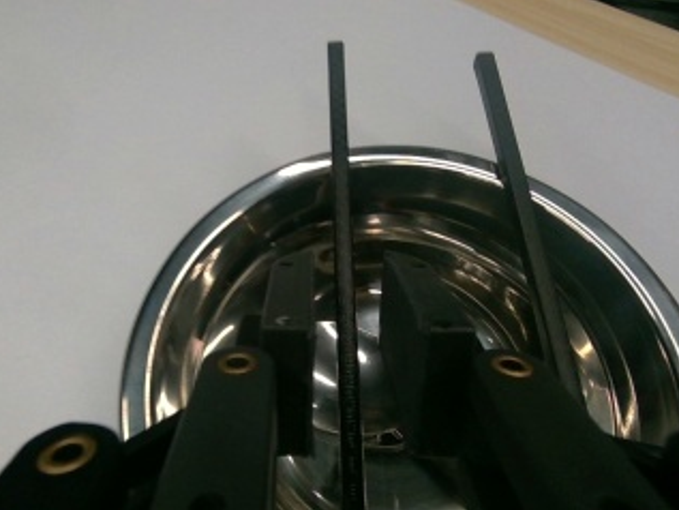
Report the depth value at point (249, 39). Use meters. 0.274
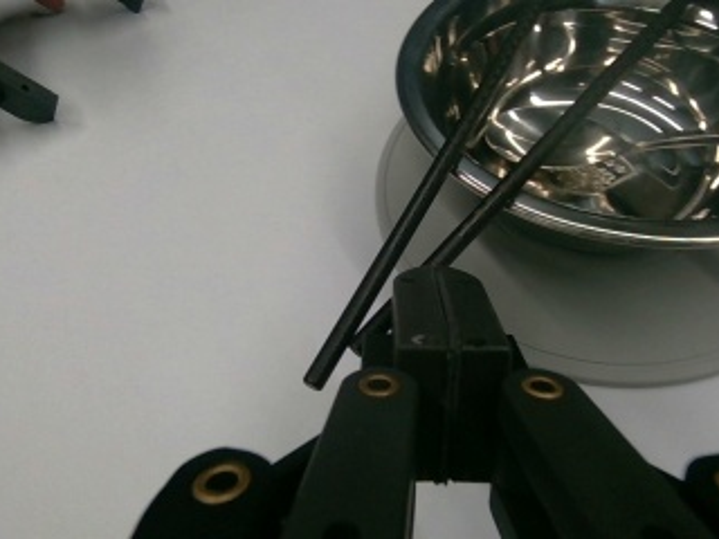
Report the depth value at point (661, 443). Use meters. 0.133
